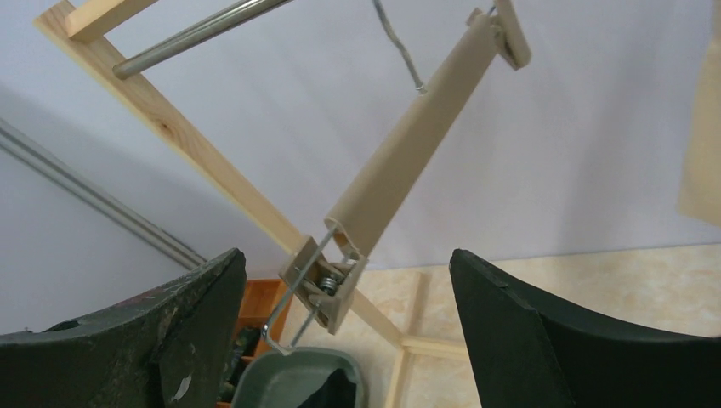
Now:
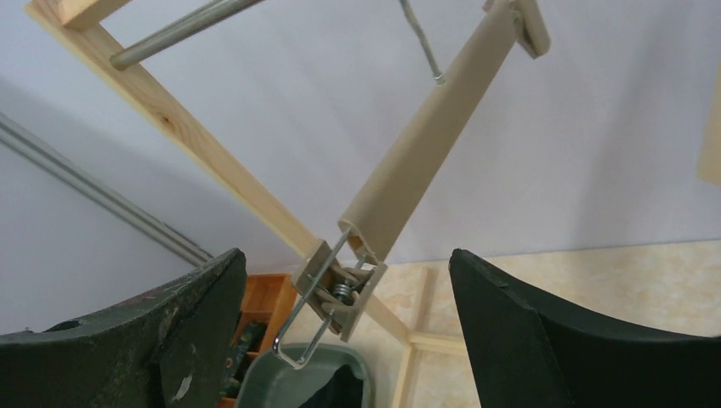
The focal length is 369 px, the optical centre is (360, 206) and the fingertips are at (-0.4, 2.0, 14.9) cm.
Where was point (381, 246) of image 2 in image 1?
[365, 243]
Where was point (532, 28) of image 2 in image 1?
[513, 42]
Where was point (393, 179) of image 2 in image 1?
[376, 181]
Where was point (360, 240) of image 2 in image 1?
[345, 237]
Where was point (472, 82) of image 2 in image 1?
[453, 92]
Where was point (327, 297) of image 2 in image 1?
[314, 290]
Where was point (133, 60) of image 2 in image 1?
[135, 70]
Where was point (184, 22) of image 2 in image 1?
[183, 35]
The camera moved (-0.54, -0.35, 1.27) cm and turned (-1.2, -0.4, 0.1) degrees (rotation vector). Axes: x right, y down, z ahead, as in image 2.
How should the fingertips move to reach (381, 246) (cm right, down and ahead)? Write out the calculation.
Same point in image 1: (365, 243)
Lens distortion: small
Without the rotation = (365, 243) rotated by (1.2, 0.4, -0.1) degrees = (368, 235)
Parallax in x = 368 − 381 = -13 px
Pixels from centre = 368 − 360 = 8 px
Depth = (focal length × move right − pixels from centre × move ahead) ÷ parallax = (369 × (-0.54) − 8 × 1.27) ÷ (-13) = (-199.26 − 10.16) ÷ (-13) = -209.42 ÷ (-13) = 16.1 cm
Right of the camera = (x − centre x) × depth ÷ focal length = (381 − 360) × 16.1 ÷ 369 = 0.9 cm
Down from the camera = (y − centre y) × depth ÷ focal length = (246 − 206) × 16.1 ÷ 369 = 1.7 cm
From the fingertips = (right, down, depth) − fingertips = (0.9, 1.7, 16.1) − (-0.4, 2.0, 14.9) = (1.3, -0.3, 1.2) cm
Is that point where the fingertips would close? maybe
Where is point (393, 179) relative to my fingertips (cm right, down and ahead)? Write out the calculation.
Same point in image 1: (376, 181)
Lens distortion: small
Without the rotation = (376, 181) rotated by (1.2, 0.4, -0.1) degrees = (379, 173)
Parallax in x = 379 − 393 = -14 px
Pixels from centre = 379 − 360 = 19 px
Depth = (focal length × move right − pixels from centre × move ahead) ÷ parallax = (369 × (-0.54) − 19 × 1.27) ÷ (-14) = (-199.26 − 24.13) ÷ (-14) = -223.39 ÷ (-14) = 16.0 cm
Right of the camera = (x − centre x) × depth ÷ focal length = (393 − 360) × 16.0 ÷ 369 = 1.4 cm
Down from the camera = (y − centre y) × depth ÷ focal length = (179 − 206) × 16.0 ÷ 369 = -1.2 cm
From the fingertips = (right, down, depth) − fingertips = (1.4, -1.2, 16.0) − (-0.4, 2.0, 14.9) = (1.8, -3.2, 1.1) cm
Is that point where the fingertips would close? no
